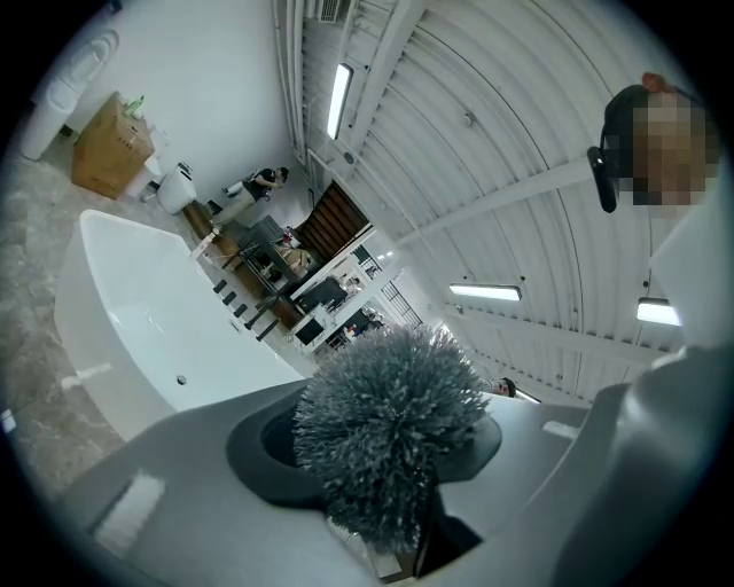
point <373, 212> distance from viewpoint:
3.07 m
range to point <428, 209>:
2.23 m
front-most of point <453, 188>, point <232, 279>:
point <453, 188>
measured depth of point <518, 351>:
2.53 m
depth reading for point <443, 267>:
2.96 m
point <453, 188> distance from point <443, 267>:
1.53 m
camera range to point <462, 318>:
3.36 m
